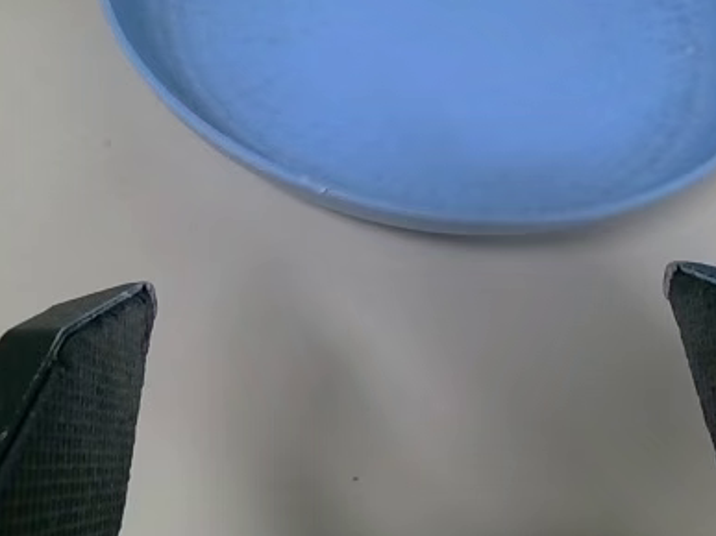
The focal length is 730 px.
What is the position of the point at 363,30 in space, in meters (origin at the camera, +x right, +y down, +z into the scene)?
(0.002, -0.071, 0.216)

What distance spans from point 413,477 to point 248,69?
0.118m

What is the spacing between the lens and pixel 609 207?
16.2 cm

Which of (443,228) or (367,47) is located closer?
(443,228)

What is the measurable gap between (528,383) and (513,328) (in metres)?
0.014

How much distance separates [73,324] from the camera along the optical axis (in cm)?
7.7

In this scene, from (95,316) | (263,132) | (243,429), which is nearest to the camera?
(95,316)

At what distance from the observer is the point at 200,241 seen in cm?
17.4

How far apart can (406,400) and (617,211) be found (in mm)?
63

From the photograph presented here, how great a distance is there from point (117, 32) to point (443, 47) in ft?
0.306

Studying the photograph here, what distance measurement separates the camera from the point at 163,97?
171mm

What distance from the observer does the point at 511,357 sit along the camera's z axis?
166 millimetres

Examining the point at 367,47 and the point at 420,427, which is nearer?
the point at 420,427

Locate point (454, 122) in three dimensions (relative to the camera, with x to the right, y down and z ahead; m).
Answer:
(0.026, -0.040, 0.200)

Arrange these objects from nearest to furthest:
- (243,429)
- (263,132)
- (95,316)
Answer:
(95,316) → (243,429) → (263,132)

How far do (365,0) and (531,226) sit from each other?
0.102 m

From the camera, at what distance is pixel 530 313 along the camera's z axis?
0.570ft

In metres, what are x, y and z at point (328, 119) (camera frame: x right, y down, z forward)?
(-0.008, -0.040, 0.195)

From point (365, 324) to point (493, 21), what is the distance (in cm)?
11.4

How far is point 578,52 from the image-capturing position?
222 millimetres

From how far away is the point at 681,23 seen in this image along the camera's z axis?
0.745 ft

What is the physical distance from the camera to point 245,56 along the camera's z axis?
0.203 m

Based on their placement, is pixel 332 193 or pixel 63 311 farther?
pixel 332 193
